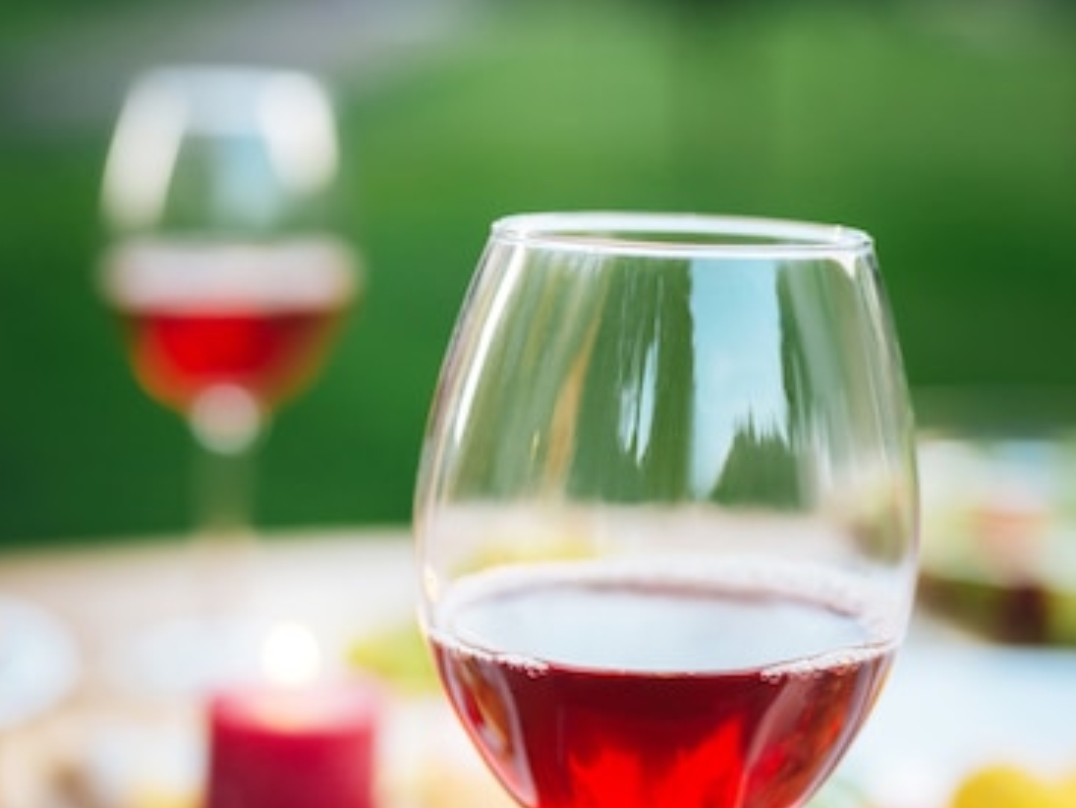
I need the width of the blurred wine glass near column 228, row 272.
Answer:
around 9 cm
What is the longest dimension of the blurred wine glass near column 228, row 272?
Answer:
around 20 cm
Estimate the true distance between the wine glass near column 655, row 712 and the blurred wine glass near column 228, row 272.
Answer:
around 62 cm
Please tell me whether the wine glass near column 655, row 712 or the blurred wine glass near column 228, row 272 is farther from the camera.
Answer:
the blurred wine glass
